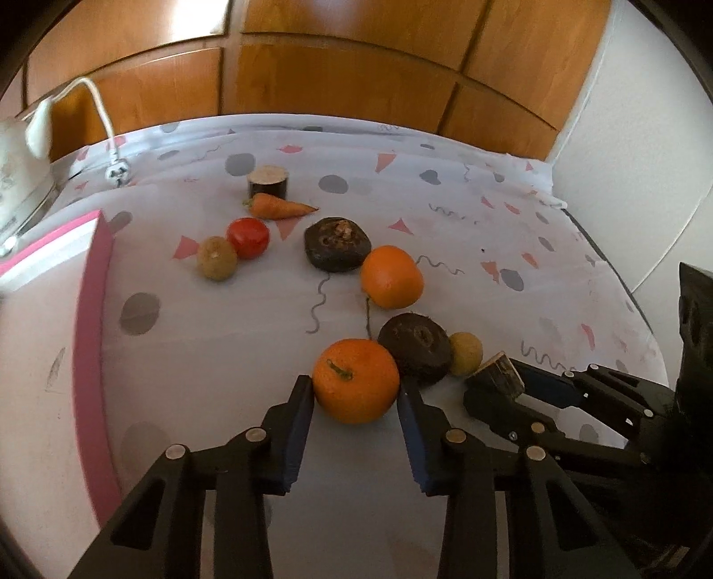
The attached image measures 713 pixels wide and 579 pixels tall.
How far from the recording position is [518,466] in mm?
62

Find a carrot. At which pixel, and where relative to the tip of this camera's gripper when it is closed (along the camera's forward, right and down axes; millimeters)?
(280, 207), offset (75, -60, -118)

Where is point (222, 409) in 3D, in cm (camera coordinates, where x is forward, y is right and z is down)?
(11.5, -6.3, 4.8)

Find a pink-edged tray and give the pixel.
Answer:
(91, 321)

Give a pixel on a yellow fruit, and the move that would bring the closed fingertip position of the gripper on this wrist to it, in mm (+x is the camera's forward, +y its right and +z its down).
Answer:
(466, 353), offset (18, 66, -9)

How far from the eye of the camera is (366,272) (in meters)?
0.166

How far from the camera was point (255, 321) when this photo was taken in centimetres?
15.0

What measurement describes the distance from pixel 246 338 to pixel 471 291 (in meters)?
0.174

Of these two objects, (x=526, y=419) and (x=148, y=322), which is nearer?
(x=526, y=419)

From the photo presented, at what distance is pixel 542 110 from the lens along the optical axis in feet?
1.321

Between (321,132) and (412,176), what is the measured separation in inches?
6.12

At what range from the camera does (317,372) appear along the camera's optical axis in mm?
113

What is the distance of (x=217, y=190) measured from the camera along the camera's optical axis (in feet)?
0.703

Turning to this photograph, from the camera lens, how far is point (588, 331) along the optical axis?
0.225 m

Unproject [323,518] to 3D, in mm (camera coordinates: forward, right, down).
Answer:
(95, -14, 92)

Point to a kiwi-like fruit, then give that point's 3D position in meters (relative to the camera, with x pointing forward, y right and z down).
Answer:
(216, 258), at (0.149, -0.083, -0.032)

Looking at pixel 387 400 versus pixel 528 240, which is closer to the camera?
pixel 387 400

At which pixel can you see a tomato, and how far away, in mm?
[247,238], 166 mm

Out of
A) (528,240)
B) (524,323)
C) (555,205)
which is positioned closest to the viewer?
(524,323)

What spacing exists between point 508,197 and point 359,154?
0.884 feet

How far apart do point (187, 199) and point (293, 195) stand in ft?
0.329

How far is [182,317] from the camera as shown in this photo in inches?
5.42
